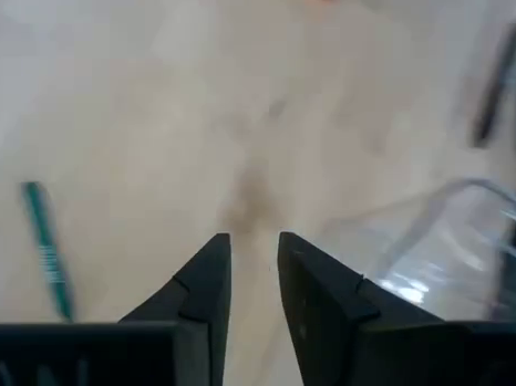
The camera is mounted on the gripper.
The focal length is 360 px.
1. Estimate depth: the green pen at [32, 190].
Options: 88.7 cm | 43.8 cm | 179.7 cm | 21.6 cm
21.6 cm
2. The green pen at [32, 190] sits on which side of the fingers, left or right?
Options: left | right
left
